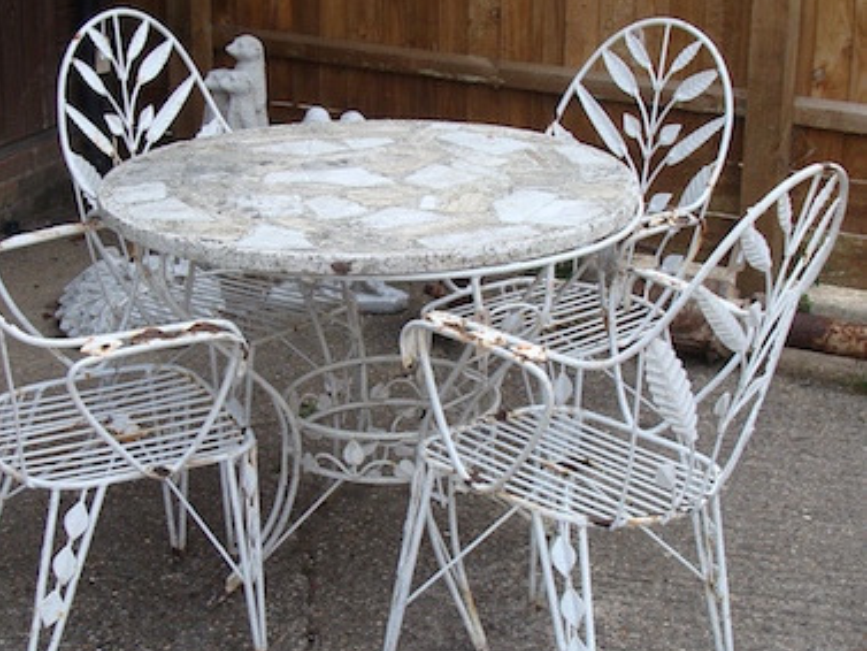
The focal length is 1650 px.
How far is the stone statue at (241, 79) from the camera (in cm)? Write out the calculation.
Opposite edges: (238, 35), (244, 129)
Physical span ≈ 30.1 cm
Span in pixels = sqrt((244 - 238)^2 + (129 - 35)^2) = 94 px
Distance = focal length * physical span / span in pixels = 1650 * 30.1 / 94 = 528.4 cm
